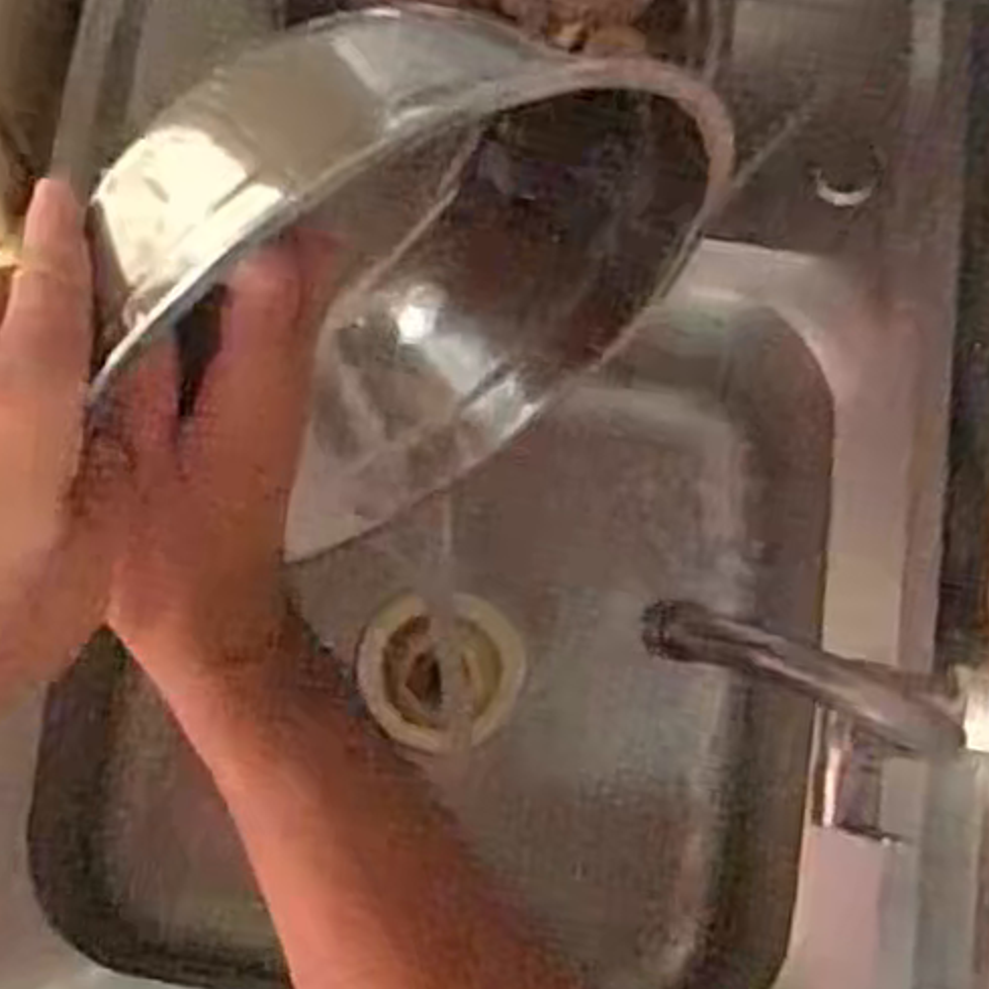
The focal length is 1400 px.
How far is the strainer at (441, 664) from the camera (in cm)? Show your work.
Opposite edges: (355, 670), (528, 670)
Actual size ≈ 10.9 cm
Size in the image = 528 - 355 = 173 px
Depth = focal length × actual size / size in the image = 1400 × 10.9 / 173 = 88.2 cm
